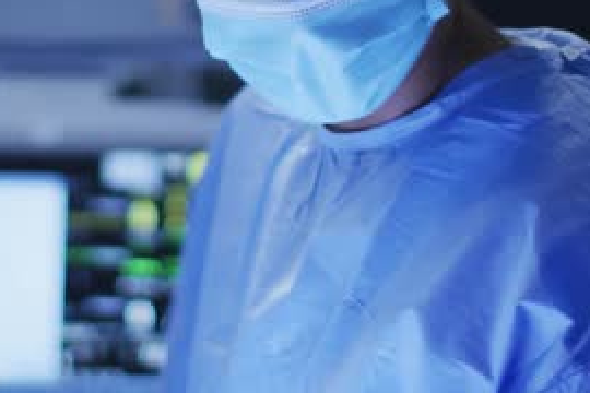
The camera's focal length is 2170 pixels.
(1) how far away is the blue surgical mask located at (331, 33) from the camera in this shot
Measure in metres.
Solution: 1.26 metres
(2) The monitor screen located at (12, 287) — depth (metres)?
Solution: 1.79 metres
